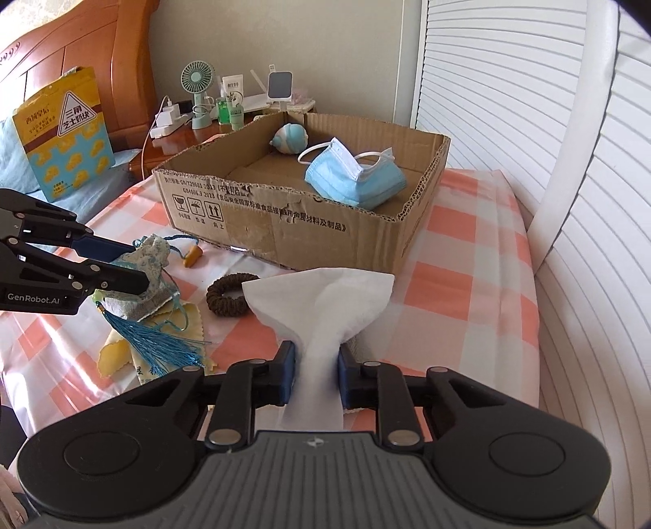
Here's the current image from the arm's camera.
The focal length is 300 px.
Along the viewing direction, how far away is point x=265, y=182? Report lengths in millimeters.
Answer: around 350 millimeters
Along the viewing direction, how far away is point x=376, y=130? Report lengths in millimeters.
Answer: around 379 millimeters
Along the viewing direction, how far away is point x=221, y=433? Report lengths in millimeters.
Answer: around 57 millimeters
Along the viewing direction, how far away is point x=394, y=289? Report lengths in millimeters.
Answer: around 249 millimeters
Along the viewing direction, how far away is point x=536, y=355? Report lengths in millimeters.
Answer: around 196 millimeters
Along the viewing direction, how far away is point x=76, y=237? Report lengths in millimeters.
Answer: around 176 millimeters
